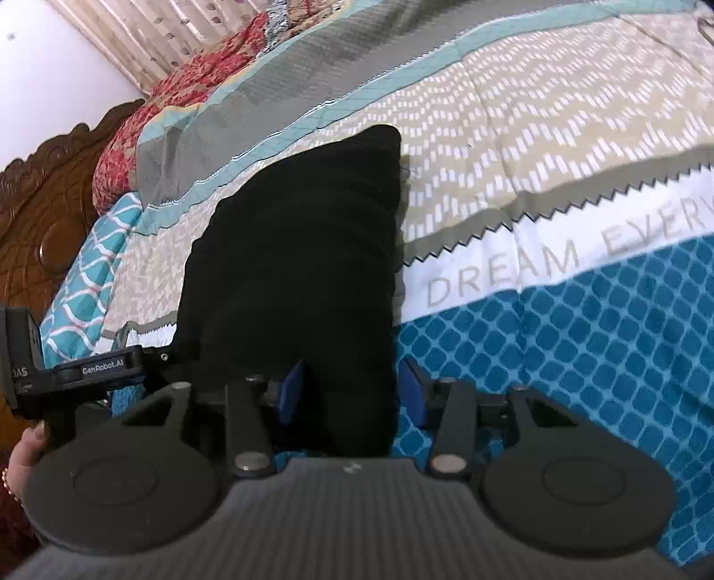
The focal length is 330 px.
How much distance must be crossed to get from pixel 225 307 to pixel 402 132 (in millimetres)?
234

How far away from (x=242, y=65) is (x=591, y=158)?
983 mm

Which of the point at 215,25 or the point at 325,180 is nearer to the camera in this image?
the point at 325,180

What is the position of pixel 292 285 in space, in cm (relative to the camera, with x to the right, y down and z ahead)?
(-2.7, 0.1, 15.2)

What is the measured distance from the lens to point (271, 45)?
0.713 meters

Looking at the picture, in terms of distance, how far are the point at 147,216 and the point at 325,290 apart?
2.577 ft

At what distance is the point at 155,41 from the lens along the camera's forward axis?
0.979 metres

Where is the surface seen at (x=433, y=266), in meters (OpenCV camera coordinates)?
(0.047, -0.009, 0.184)

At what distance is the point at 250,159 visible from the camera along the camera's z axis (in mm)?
519

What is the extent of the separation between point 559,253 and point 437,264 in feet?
0.227

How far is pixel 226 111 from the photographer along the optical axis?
2.135 feet

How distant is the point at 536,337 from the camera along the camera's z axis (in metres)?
0.131

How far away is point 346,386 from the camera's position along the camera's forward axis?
0.430 ft

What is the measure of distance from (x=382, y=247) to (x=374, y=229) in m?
0.012

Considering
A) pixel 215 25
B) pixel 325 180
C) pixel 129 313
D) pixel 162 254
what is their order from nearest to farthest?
pixel 325 180 → pixel 129 313 → pixel 162 254 → pixel 215 25

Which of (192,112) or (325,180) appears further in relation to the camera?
(192,112)

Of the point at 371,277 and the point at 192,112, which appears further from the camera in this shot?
the point at 192,112

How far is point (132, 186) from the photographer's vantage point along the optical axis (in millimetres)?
771

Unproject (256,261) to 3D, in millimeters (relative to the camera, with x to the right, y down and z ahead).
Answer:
(-50, -11, 170)

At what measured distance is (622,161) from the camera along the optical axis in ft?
0.428

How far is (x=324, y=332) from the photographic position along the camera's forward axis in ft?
0.457

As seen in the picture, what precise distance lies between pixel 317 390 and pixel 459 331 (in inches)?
2.85

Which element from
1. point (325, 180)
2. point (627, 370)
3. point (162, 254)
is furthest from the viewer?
point (162, 254)
